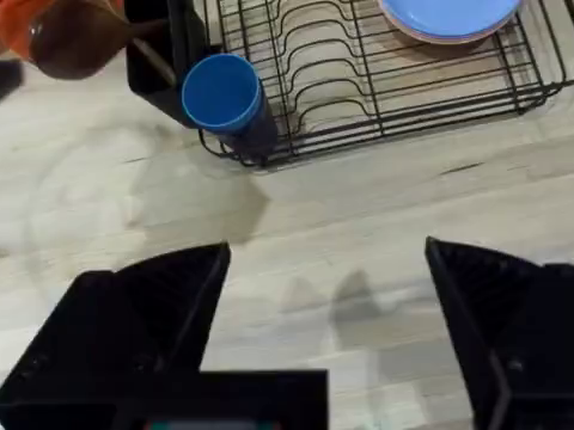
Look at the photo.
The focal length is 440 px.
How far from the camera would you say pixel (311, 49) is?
Pixel (311, 49) appears at a camera distance of 56.4 centimeters.

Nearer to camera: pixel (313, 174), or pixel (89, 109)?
Between pixel (89, 109) and pixel (313, 174), the nearer to the camera turns out to be pixel (313, 174).

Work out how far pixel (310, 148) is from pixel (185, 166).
Pixel (185, 166) lies at a distance from pixel (310, 148) of about 16.0 centimeters.

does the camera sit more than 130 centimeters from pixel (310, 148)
No.

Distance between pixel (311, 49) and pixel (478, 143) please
The straight-line distance between pixel (311, 49) and pixel (478, 143) is 24.3 centimeters.

